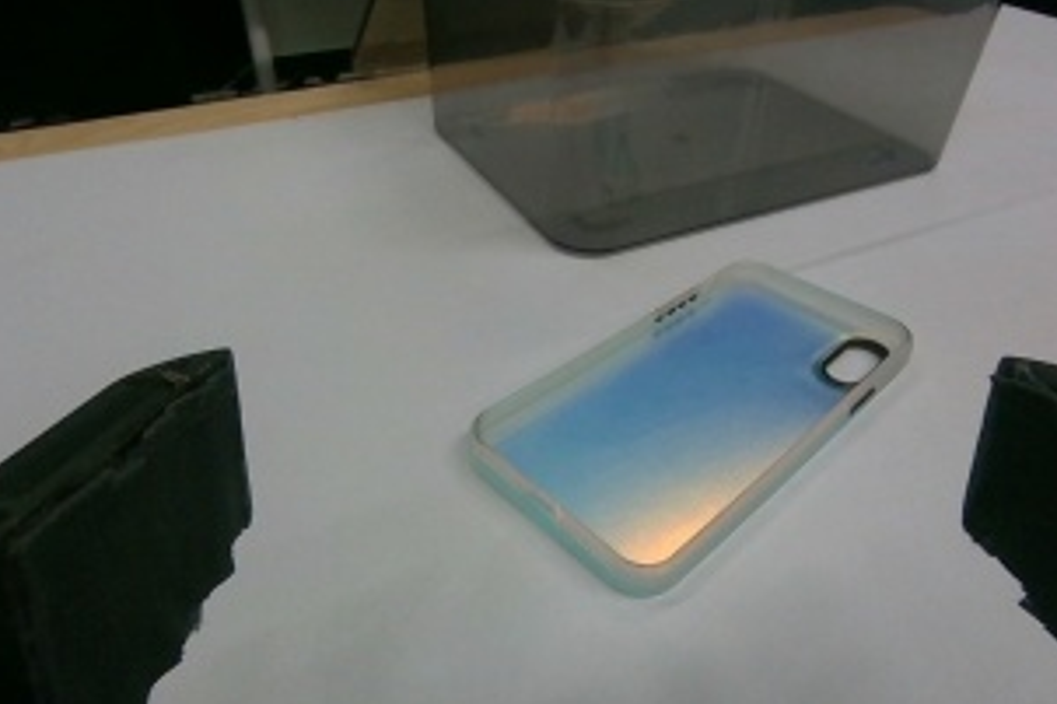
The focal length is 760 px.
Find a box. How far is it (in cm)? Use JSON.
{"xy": [691, 82], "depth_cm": 27.8}
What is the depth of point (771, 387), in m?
0.25
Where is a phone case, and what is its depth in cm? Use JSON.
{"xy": [652, 439], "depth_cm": 22.9}
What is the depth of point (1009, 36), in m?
0.57
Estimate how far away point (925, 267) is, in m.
0.31
